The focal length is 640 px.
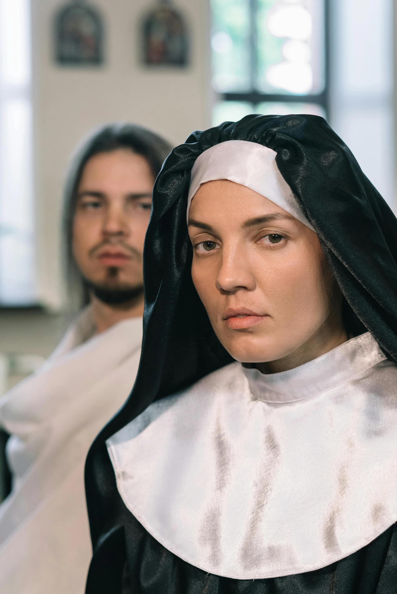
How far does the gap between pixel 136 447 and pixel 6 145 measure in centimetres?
429

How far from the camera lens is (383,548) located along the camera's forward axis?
50.3 inches

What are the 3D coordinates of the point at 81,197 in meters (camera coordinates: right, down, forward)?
(-0.47, -0.40, 2.56)

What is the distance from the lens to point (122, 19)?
17.4ft

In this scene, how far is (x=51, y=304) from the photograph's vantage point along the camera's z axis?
5.26 meters

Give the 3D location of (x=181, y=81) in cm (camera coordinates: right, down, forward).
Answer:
(-14, -178, 526)

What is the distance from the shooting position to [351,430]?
138 centimetres

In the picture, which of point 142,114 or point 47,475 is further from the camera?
point 142,114

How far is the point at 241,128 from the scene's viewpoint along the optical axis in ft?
4.77

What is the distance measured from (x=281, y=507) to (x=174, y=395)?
47cm

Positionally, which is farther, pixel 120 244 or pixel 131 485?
pixel 120 244

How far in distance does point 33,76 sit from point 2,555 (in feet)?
13.7

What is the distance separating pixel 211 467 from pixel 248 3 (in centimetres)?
543

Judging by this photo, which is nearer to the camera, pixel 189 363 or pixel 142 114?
pixel 189 363

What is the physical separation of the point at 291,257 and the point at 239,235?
0.12 metres

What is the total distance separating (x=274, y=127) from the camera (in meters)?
1.40

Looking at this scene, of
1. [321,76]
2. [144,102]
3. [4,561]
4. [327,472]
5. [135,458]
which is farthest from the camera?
[321,76]

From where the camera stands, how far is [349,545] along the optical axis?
1.26 meters

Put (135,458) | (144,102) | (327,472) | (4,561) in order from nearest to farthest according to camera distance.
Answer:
(327,472) → (135,458) → (4,561) → (144,102)

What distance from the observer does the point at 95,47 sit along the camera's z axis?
521cm

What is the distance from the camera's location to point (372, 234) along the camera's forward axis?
4.32ft

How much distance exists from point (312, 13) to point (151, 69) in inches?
75.6

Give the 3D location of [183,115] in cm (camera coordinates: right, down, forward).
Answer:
(-12, -149, 520)
